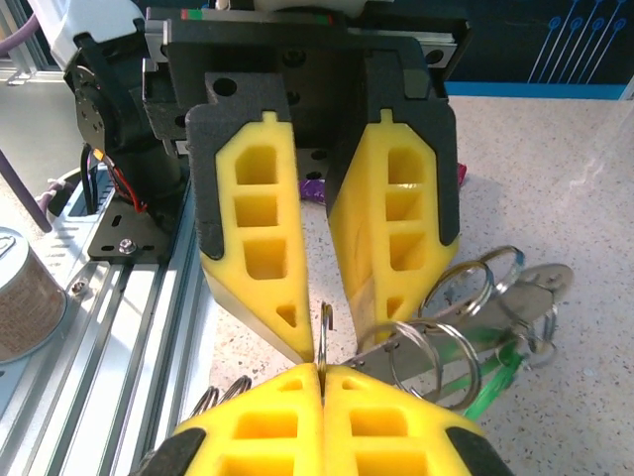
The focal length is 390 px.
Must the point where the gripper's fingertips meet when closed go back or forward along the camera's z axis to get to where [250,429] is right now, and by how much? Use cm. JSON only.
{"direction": "back", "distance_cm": 2.1}

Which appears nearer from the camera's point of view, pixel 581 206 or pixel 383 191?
pixel 383 191

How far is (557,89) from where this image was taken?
2.218 ft

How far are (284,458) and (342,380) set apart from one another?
2.6cm

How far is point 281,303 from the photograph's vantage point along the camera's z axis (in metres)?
0.097

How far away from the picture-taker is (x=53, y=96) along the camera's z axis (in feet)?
1.789

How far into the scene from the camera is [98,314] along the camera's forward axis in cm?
30.3

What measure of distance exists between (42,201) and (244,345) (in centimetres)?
25.7

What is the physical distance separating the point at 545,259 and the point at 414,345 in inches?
12.69

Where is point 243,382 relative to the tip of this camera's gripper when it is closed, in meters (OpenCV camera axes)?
(-0.052, 0.061, 0.170)

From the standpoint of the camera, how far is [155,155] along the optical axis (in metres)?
0.344

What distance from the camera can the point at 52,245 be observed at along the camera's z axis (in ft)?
1.143

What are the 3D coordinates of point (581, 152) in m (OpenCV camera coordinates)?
(0.349, -0.119, 0.510)

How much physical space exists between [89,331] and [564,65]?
80.0cm

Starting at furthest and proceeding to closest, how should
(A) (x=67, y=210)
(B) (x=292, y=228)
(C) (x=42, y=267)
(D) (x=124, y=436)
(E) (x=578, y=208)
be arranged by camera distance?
(E) (x=578, y=208), (A) (x=67, y=210), (C) (x=42, y=267), (D) (x=124, y=436), (B) (x=292, y=228)

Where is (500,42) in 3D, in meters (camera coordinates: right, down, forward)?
(0.299, -0.327, 0.630)

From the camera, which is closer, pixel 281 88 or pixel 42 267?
pixel 281 88

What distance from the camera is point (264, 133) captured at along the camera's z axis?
0.324ft

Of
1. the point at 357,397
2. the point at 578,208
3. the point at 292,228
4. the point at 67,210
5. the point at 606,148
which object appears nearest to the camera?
the point at 357,397

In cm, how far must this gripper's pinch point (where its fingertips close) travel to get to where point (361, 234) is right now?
4.2

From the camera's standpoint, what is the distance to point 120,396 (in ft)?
0.855

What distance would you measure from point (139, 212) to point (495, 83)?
62.5 cm

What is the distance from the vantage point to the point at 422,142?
10.7cm

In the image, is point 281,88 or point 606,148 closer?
point 281,88

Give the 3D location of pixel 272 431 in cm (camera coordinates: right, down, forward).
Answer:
(-0.9, 3.6, 7.3)

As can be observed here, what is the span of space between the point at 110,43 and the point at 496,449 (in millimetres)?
393

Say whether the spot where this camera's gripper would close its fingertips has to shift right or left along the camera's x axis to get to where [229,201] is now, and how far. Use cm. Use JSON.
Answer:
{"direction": "left", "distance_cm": 2.3}
